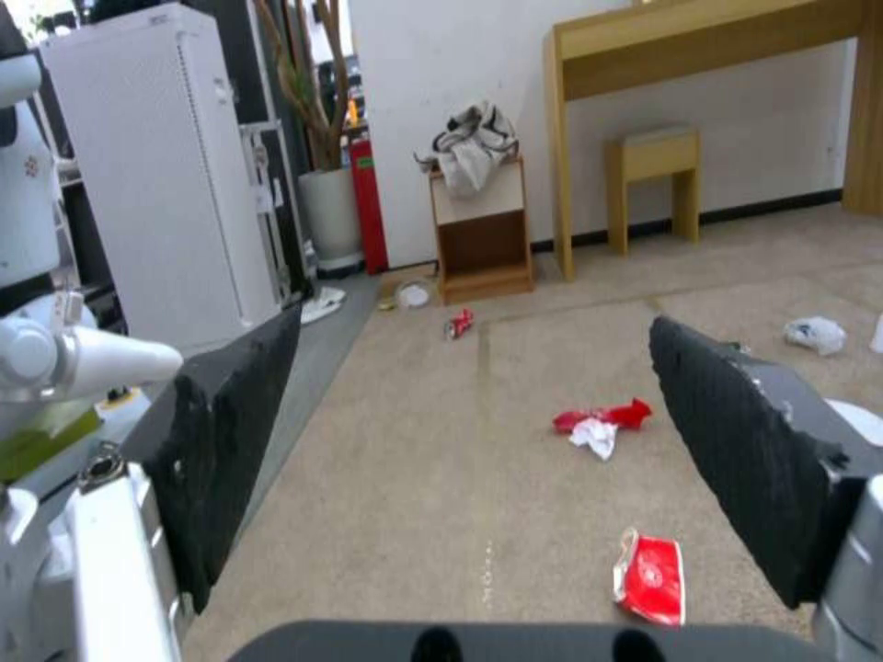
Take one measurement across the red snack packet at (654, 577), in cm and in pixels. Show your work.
Actual size: about 10.8 cm
Endpoints: (613, 577), (683, 577)
Apparent size = 683 - 613 = 70 px
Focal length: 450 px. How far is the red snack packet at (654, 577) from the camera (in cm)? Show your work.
Depth = focal length * actual size / apparent size = 450 * 10.8 / 70 = 69.4 cm
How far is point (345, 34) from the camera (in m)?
2.551
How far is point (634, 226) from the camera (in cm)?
228.8
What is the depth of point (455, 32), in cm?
219.4
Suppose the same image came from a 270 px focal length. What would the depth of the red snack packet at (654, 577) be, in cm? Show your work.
Depth = focal length * actual size / apparent size = 270 * 10.8 / 70 = 41.7 cm
